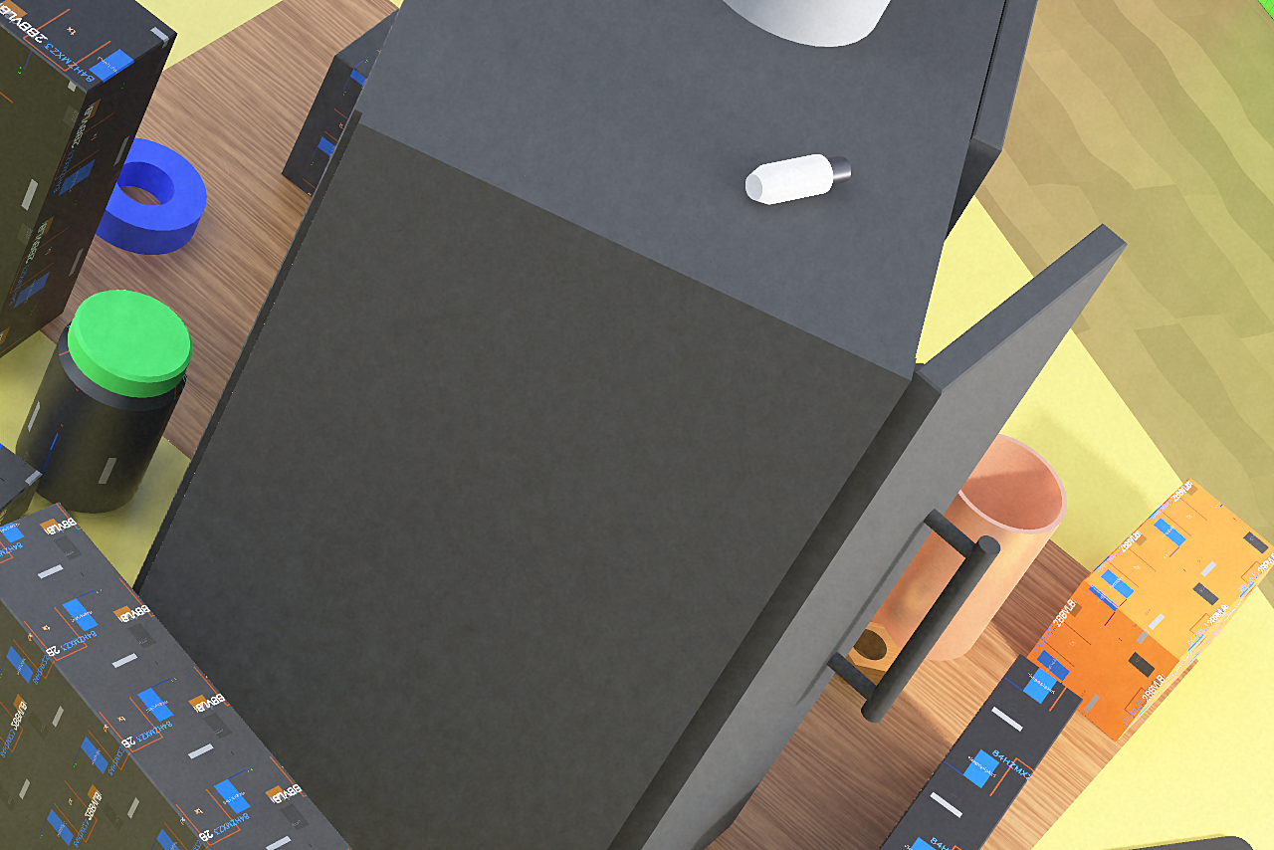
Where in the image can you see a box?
[1153, 607]

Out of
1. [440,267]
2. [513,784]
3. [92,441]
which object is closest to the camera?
[440,267]

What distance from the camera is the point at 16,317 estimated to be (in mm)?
1887

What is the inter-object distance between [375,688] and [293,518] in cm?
10.0

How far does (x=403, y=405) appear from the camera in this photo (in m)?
1.552

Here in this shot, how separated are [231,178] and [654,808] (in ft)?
1.760

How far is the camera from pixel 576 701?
1.644 m

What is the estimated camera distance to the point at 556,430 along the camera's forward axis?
1543mm

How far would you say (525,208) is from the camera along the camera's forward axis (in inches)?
57.92

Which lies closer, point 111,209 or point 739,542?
point 739,542

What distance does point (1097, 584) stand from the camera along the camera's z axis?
200.0 cm

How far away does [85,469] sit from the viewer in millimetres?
1832

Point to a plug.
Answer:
(796, 178)

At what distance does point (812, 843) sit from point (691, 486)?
40.7 centimetres

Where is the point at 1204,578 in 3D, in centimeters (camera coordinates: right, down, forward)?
(30.5, 8.3, 203.6)

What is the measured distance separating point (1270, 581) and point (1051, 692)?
126.0 centimetres

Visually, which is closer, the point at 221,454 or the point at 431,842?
the point at 221,454

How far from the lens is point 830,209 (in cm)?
153.8

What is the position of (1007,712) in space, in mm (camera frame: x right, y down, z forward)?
(184, 143, 1884)
